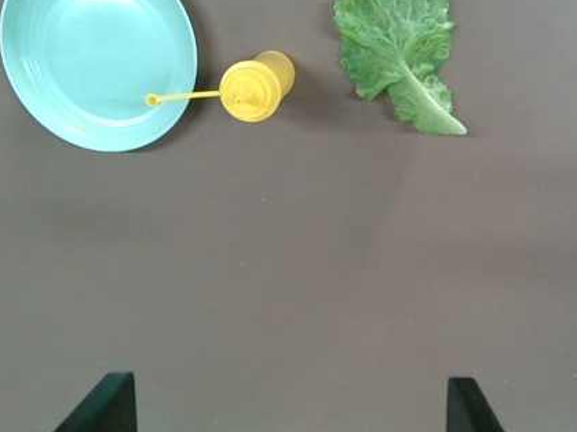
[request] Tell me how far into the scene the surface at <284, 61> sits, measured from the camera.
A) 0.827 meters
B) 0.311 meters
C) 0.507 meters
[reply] C
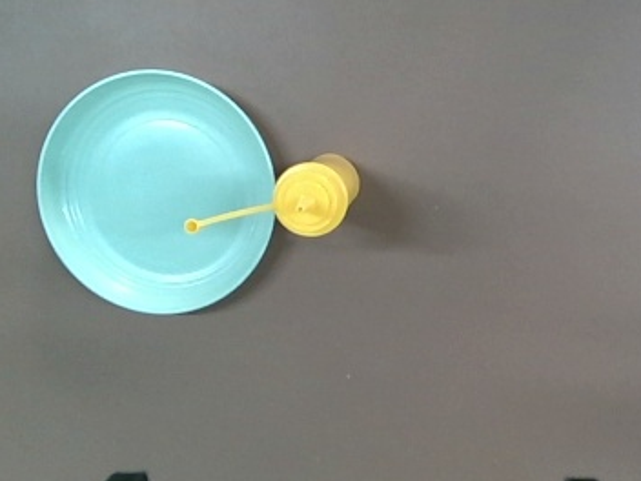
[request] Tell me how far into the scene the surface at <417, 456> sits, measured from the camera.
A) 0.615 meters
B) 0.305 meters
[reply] A
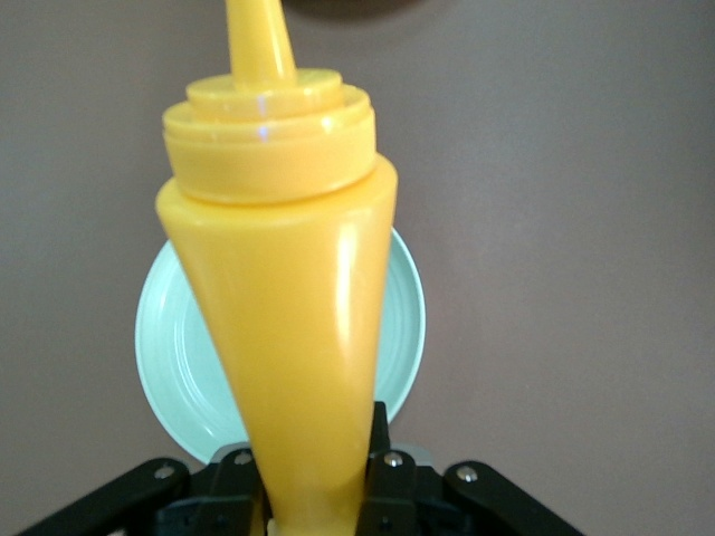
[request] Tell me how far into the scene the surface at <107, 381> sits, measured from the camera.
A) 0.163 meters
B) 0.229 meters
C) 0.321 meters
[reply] C
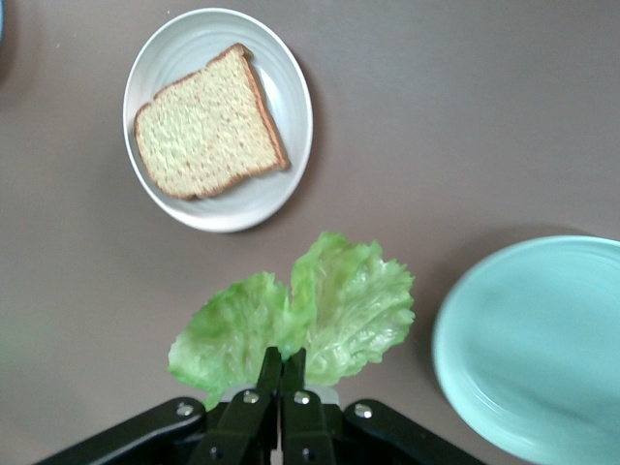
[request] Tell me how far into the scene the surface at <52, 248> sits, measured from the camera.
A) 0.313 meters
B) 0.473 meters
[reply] B
